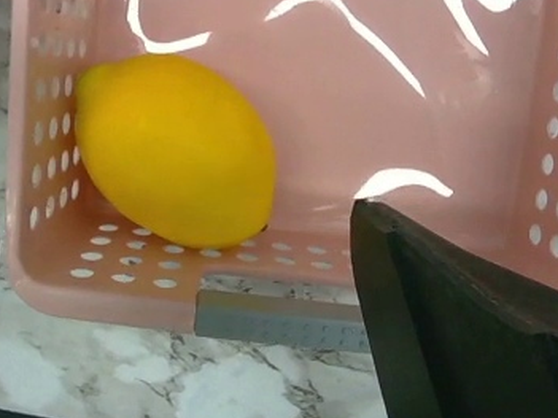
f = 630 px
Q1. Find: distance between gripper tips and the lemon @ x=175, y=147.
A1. approximately 7.0cm

